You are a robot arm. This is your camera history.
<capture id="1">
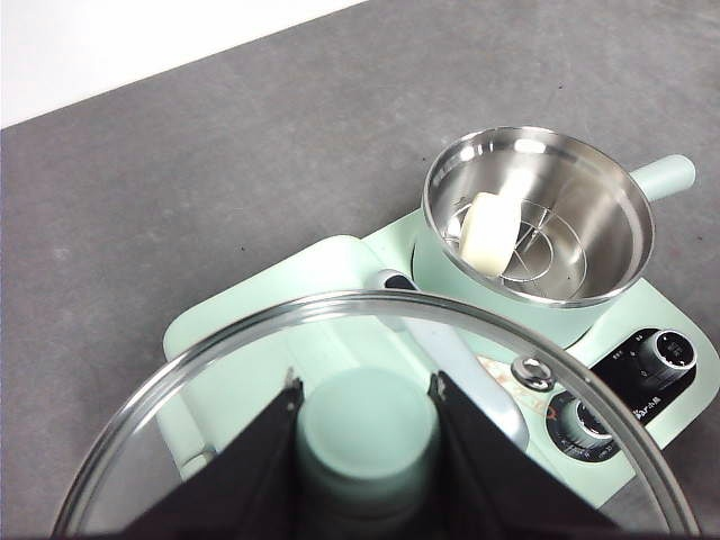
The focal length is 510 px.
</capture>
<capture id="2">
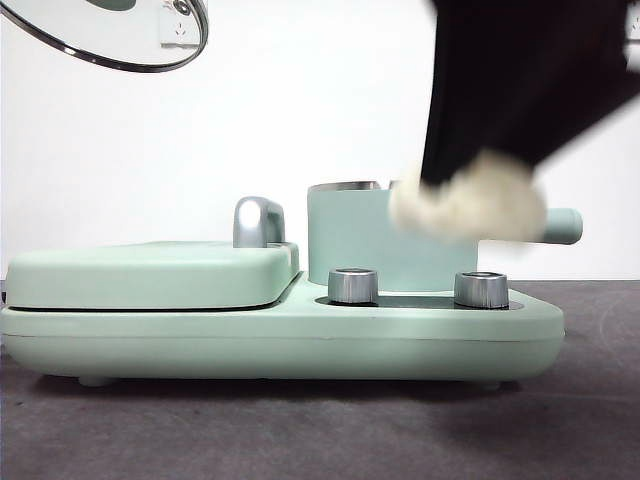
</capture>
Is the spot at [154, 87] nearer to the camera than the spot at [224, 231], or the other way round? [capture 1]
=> the spot at [224, 231]
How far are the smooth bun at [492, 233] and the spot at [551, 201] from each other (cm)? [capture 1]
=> 7.7 cm
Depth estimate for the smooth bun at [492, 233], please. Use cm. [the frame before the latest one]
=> 36.3 cm
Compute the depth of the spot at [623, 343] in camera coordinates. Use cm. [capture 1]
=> 39.1 cm
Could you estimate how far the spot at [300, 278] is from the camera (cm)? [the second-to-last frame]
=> 37.3 cm
